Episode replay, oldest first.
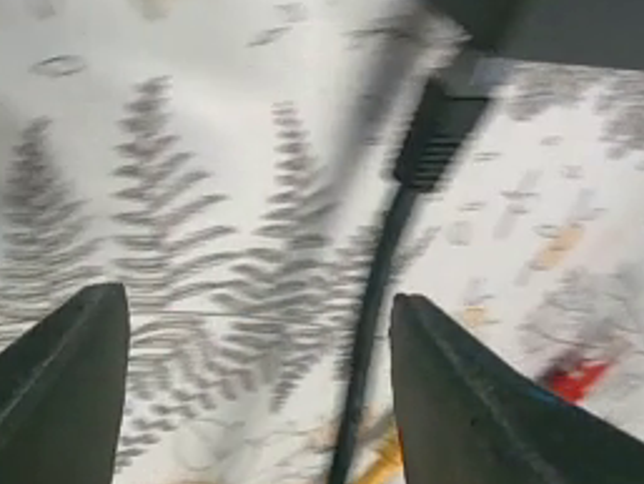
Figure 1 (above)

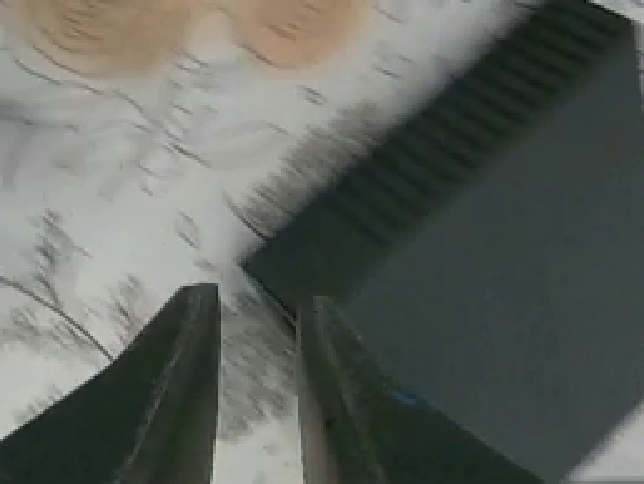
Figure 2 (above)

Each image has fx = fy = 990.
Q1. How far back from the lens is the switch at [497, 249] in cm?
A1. 22.7

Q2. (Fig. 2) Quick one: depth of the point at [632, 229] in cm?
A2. 26.3

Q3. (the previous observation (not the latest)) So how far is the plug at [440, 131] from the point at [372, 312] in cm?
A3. 4.7

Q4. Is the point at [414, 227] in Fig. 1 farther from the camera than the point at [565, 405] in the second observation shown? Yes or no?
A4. No

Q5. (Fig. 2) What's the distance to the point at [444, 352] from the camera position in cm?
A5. 23.6

